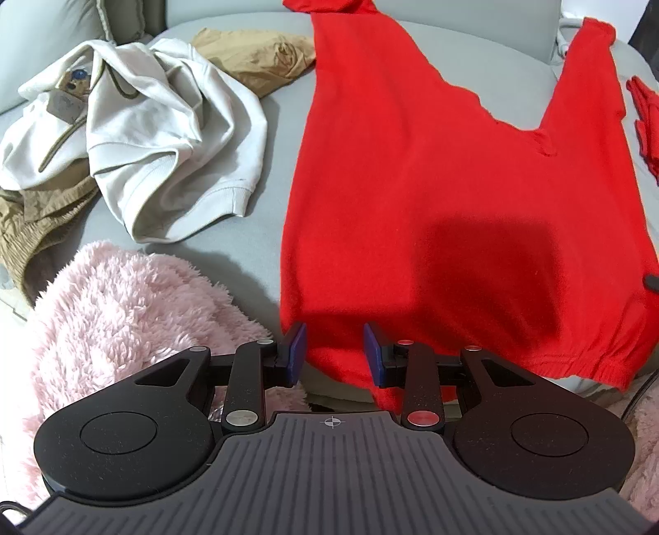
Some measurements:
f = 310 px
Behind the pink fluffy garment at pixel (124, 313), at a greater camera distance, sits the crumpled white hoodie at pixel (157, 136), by 3 inches.
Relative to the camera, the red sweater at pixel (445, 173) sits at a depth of 9 inches.
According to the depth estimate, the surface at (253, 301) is 7 inches from the camera.
